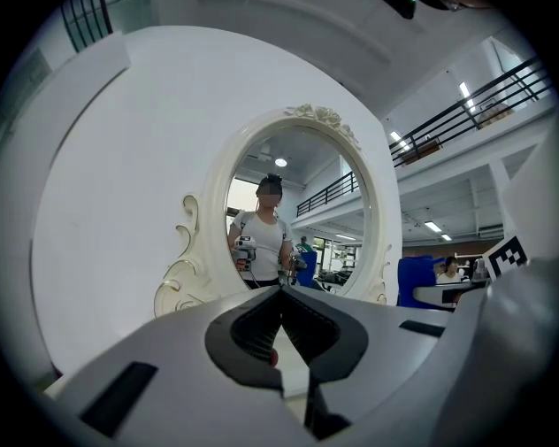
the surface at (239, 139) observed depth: 276 millimetres.
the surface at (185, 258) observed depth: 220 millimetres.
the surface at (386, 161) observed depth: 545 millimetres.
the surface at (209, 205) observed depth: 243 millimetres.
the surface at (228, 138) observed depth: 275 millimetres.
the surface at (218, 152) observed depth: 262 millimetres.
